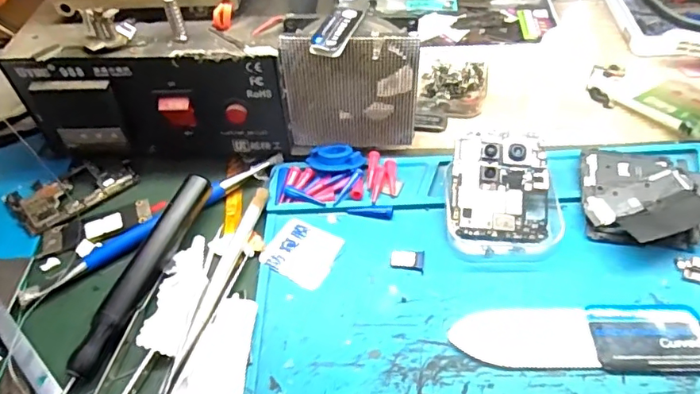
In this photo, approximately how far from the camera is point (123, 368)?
266mm

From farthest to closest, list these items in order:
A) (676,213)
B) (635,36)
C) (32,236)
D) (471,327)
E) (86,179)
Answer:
(635,36)
(86,179)
(32,236)
(676,213)
(471,327)

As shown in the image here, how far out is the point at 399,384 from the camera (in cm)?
25.2

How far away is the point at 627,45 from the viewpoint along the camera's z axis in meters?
0.423

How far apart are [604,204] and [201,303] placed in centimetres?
23.0

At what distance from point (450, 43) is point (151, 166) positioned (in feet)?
0.829

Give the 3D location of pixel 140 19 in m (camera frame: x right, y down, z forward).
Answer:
(-0.127, -0.107, 0.321)

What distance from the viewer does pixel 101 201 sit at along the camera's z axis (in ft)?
1.116

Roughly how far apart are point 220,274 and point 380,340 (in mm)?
95

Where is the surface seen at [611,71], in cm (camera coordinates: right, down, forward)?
(19.8, -9.5, 40.2)

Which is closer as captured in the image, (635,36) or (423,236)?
(423,236)

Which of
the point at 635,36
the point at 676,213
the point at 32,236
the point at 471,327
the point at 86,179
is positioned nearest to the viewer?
the point at 471,327

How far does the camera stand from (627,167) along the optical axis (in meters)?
0.320

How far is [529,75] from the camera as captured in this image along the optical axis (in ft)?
1.295

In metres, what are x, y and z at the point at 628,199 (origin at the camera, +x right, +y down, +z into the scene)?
(0.159, 0.002, 0.303)

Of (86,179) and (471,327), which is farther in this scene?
(86,179)

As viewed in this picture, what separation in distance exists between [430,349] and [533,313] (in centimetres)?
5.6

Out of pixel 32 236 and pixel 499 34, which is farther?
pixel 499 34

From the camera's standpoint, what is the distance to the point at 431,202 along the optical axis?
0.324 meters

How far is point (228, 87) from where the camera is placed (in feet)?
1.015

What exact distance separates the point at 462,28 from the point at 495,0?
0.058m

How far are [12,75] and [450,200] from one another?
262 millimetres

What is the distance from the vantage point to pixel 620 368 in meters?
0.250
